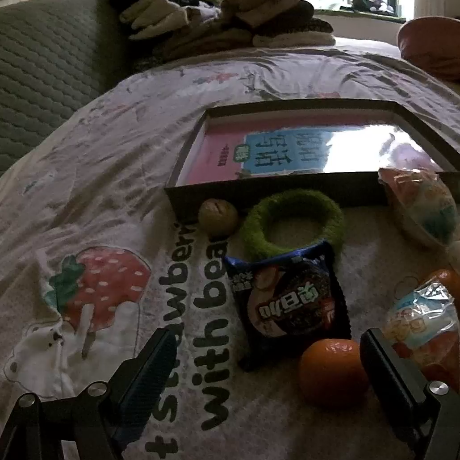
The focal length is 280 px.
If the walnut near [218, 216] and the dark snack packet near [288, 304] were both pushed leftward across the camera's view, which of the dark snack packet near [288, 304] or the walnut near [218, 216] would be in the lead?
the walnut
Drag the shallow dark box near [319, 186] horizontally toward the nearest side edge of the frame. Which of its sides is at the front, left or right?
right
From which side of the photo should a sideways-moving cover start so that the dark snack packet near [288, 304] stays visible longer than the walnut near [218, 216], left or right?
left
